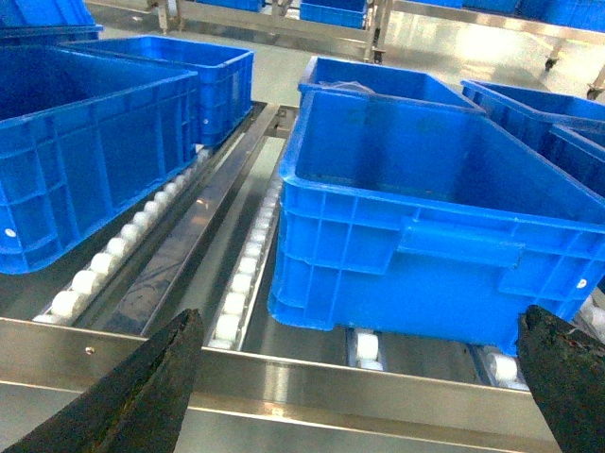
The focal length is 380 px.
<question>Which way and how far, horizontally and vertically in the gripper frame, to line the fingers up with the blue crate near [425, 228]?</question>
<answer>Move the gripper 8.5 centimeters right and 8.3 centimeters down.</answer>
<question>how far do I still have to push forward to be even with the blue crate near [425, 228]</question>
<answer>The blue crate near [425, 228]: 19.7 centimeters.</answer>
